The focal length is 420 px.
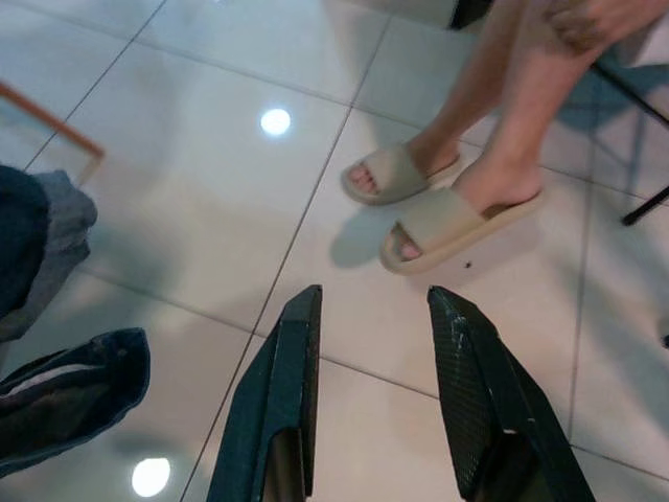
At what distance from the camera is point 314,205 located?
83.9 cm

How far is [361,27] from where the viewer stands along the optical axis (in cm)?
105.6

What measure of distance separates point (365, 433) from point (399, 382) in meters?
0.101

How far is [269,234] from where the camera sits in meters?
0.804

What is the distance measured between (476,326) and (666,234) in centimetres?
104.1

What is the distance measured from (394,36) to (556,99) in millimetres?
618

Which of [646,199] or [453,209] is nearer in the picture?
[453,209]

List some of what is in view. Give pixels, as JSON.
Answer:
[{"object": "slippered feet", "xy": [440, 204]}]

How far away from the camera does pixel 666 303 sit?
0.833 m

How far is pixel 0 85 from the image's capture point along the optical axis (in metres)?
0.631

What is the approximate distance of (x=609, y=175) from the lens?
915mm

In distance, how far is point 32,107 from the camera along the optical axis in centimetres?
68.9

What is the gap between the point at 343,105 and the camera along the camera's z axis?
94.8cm

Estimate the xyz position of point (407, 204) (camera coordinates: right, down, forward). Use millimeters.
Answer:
(148, -82, 860)

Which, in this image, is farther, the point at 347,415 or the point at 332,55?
the point at 332,55

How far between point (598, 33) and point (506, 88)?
0.123 m

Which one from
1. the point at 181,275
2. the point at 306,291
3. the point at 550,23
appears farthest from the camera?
the point at 181,275

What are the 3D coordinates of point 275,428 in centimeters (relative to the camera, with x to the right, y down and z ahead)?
(-0.9, 2.9, 6.8)
